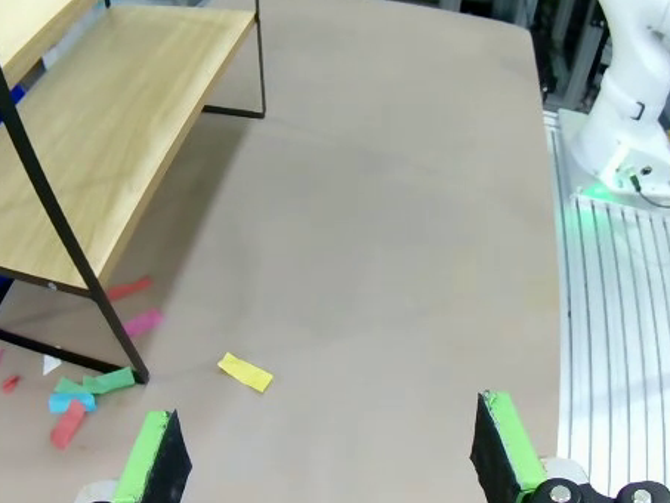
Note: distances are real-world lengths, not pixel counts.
- Point 666,218 from point 627,414, distance?
- 404 millimeters
- What depth would a depth sensor at the camera report for point 589,85?
- 2220 millimeters
- whats closer to the camera point 339,346 or point 627,414
- Point 339,346
- What's the camera depth reading for point 188,406?
- 466 millimeters
- Tell me: point 76,56 or point 666,218, which is nearer the camera?
- Point 76,56
- Find out if point 315,383 is farther than 200 millimeters from the camera
Return a boolean.
- True
